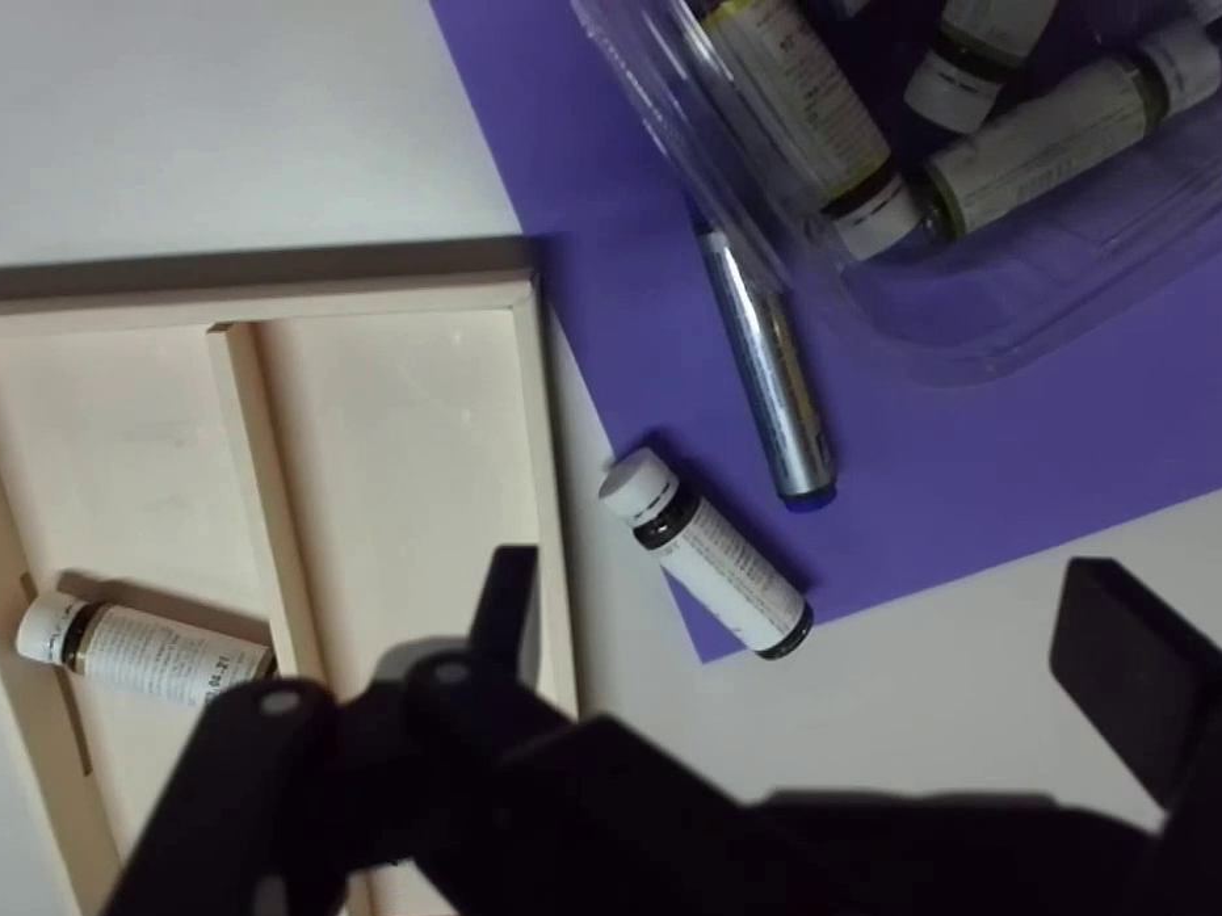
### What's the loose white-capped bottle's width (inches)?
1.0 in

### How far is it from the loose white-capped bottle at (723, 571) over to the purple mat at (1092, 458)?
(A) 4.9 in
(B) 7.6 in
A

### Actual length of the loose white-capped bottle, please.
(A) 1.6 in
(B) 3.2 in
B

